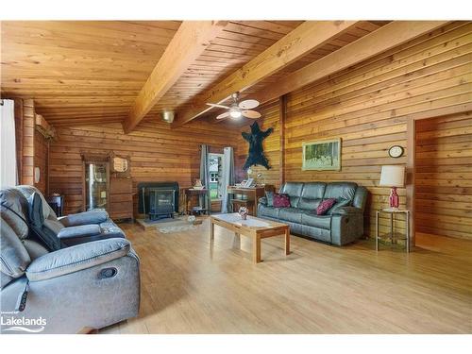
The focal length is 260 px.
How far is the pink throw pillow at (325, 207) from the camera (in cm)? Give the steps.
Edge pixels: (333, 198), (317, 215)
Physical size ~ 39.3 cm
Size in pixels = sqrt((333 - 317)**2 + (215 - 198)**2) = 23 px
Depth = focal length * physical size / size in pixels = 260 * 39.3 / 23 = 444.3 cm
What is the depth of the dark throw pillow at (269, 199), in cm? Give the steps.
Edge pixels: (269, 191), (270, 206)
Physical size ~ 32.1 cm
Size in pixels = sqrt((270 - 269)**2 + (206 - 191)**2) = 15 px
Depth = focal length * physical size / size in pixels = 260 * 32.1 / 15 = 556.4 cm
